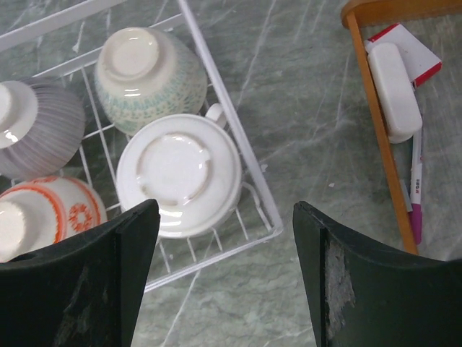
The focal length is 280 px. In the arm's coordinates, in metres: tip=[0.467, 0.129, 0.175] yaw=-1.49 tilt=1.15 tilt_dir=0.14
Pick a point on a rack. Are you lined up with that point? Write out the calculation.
Rack: pixel (178, 258)
Where the gripper would land, going straight down: (249, 226)
Error right in the image ~ -0.077 m
Error up in the image ~ -0.034 m
Image right, in the arm's axes = (cos(yaw), sin(yaw)) = (cos(-1.49), sin(-1.49)) = (0.081, -0.997)
Image up, in the arm's axes = (-sin(yaw), cos(yaw)) = (0.997, 0.081)
Move = error right * image right + error up * image up = -0.077 * (0.081, -0.997) + (-0.034) * (0.997, 0.081) = (-0.040, 0.074) m
New position = tip + move = (0.467, 0.129) + (-0.040, 0.074) = (0.427, 0.203) m
Distance to move = sqrt((-0.040)**2 + 0.074**2) = 0.084 m
Lined up (within 0.02 m)? 0.084 >= 0.02, so no
